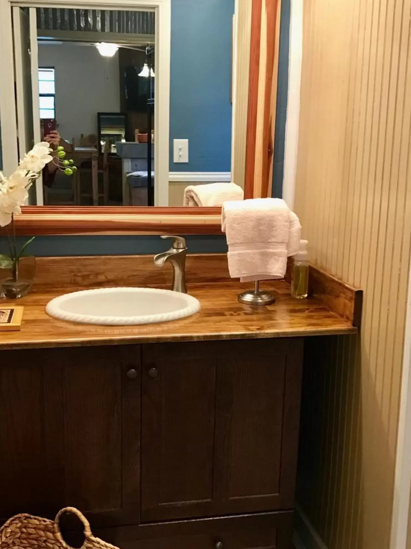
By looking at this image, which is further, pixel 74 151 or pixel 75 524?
pixel 74 151

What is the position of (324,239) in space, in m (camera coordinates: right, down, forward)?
(0.34, -0.10, 2.00)

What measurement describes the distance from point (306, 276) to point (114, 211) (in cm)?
62

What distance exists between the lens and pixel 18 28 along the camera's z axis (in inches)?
77.5

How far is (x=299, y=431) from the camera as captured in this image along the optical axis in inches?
79.0

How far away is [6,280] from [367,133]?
106 cm

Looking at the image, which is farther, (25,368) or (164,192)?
(164,192)

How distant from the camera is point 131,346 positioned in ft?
5.50

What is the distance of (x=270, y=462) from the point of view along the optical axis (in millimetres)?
1830

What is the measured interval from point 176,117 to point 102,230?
411 millimetres

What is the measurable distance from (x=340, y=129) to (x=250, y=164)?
398 mm

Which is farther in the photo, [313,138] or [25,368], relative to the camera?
[313,138]

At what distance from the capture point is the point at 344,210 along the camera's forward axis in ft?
6.09

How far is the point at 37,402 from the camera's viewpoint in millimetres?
1677

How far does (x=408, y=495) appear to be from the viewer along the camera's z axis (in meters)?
1.58

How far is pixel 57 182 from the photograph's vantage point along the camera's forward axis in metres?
2.08

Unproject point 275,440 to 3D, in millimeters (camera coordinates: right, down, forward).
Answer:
(187, 441, 1823)

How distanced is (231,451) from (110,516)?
354mm

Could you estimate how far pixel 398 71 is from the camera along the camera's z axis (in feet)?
5.07

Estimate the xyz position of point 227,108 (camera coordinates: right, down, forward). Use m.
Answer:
(0.07, -0.51, 2.15)

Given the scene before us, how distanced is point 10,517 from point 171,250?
0.84 metres
